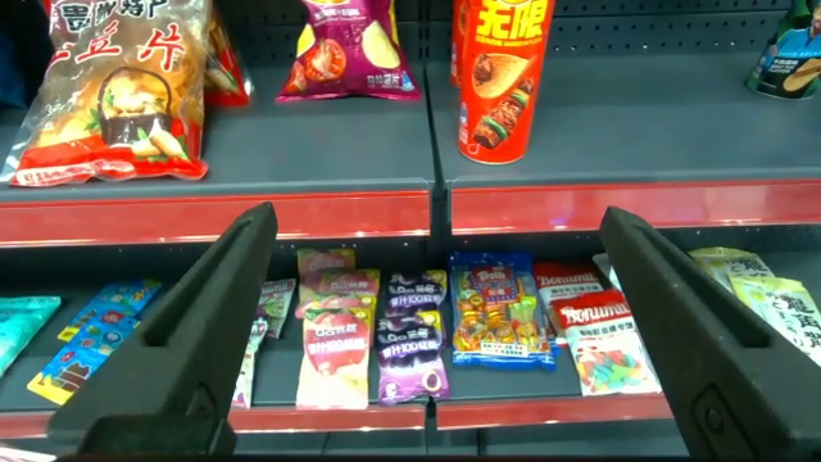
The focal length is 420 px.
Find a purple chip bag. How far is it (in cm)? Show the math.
Pixel: (408, 334)
Opposite edges: (379, 360), (439, 354)
Span in the image = sqrt((439 - 379)**2 + (360 - 354)**2) = 60 px
True span ~ 9.7 cm
Distance from the camera = focal length * true span / span in the image = 420 * 9.7 / 60 = 67.9 cm
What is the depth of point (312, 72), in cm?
46.5
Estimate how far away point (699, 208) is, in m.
0.362
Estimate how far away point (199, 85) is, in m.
0.410
